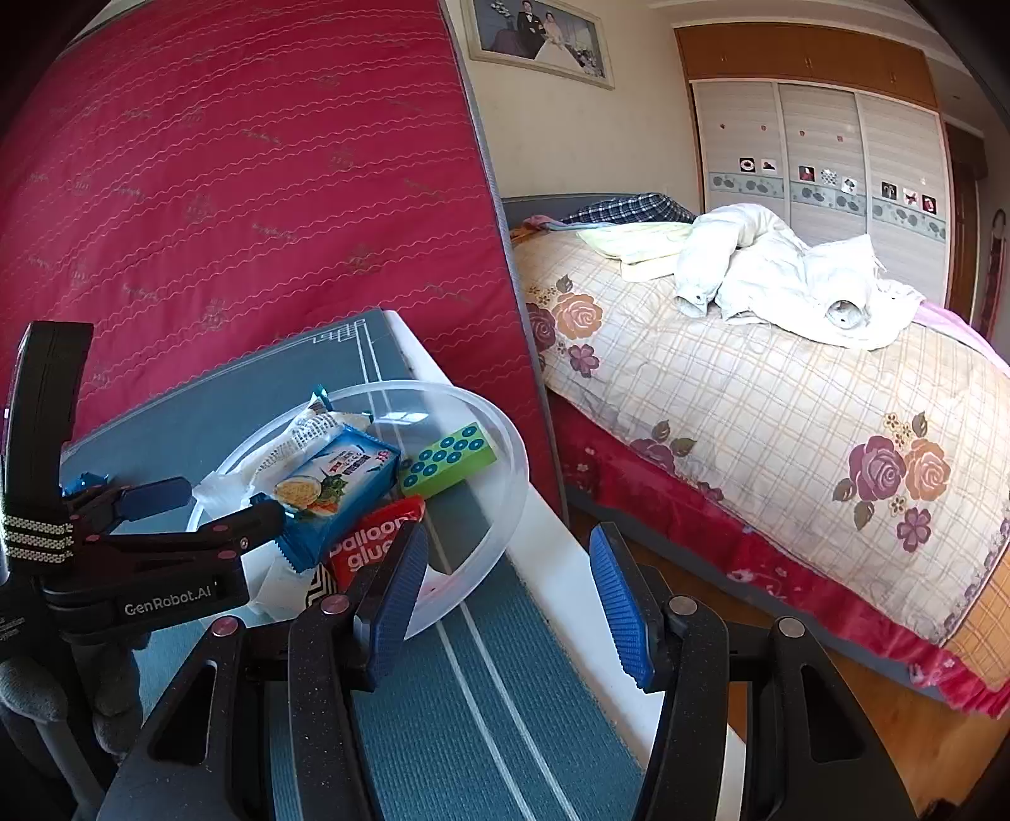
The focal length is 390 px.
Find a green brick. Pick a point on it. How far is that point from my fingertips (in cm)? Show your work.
Where the fingertips would meet: pixel (508, 536), depth ≈ 12.9 cm
Green brick: pixel (464, 451), depth ≈ 23.1 cm
Forward = object depth − fingertip depth = 23.1 − 12.9 = 10.2 cm
Right of the fingertips ≈ -2.5 cm
Down from the fingertips ≈ -2.3 cm
Total distance = √(forward² + right² + down²) = √(10.2² + (-2.5)² + (-2.3)²) = 10.8 cm
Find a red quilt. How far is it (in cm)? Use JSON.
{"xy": [222, 178], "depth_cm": 49.0}
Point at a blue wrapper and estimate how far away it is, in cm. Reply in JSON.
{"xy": [341, 483], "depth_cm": 19.6}
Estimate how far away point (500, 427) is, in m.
0.235
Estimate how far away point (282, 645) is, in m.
0.067
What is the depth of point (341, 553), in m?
0.175
